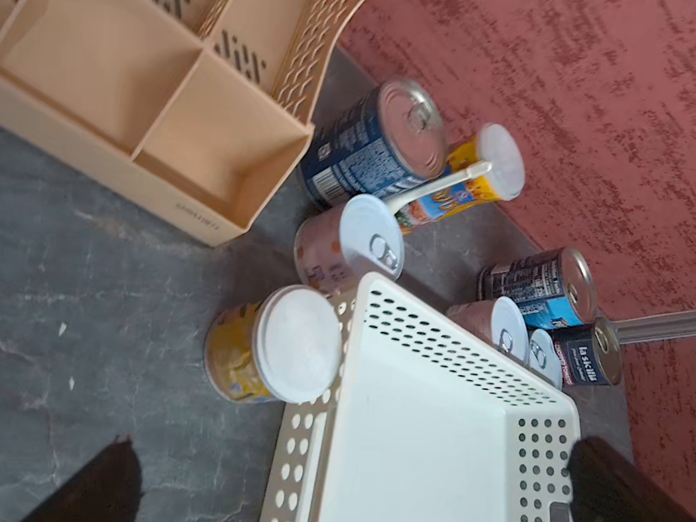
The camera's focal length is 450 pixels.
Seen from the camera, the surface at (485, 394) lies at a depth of 520 mm.
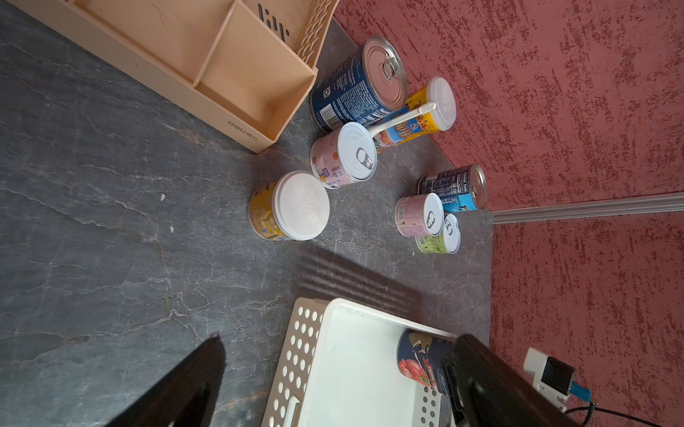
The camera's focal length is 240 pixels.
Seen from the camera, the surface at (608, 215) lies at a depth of 686 mm.
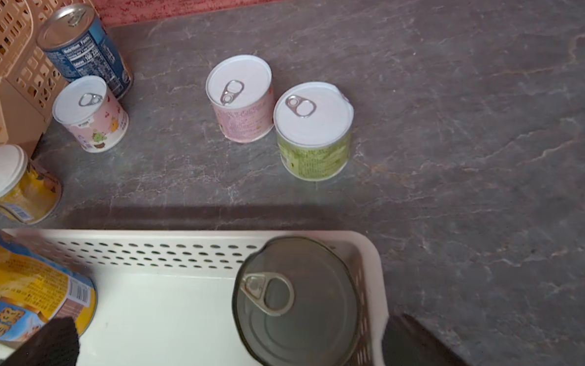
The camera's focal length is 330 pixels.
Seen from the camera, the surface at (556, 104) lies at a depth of 388 mm.
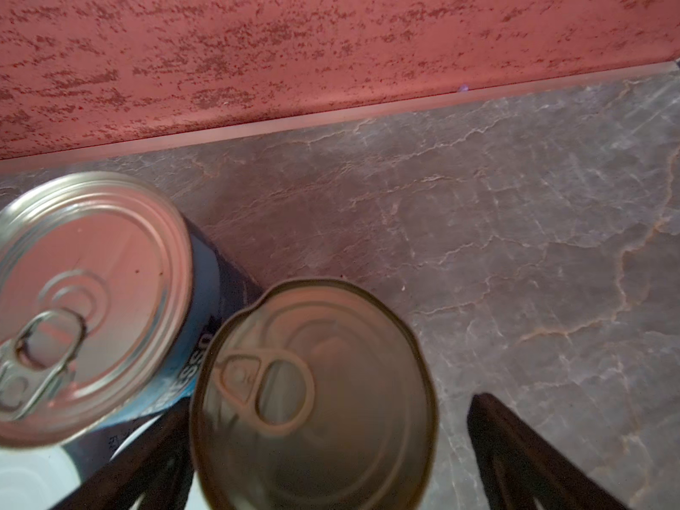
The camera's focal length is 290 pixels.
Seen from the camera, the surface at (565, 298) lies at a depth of 204 mm.
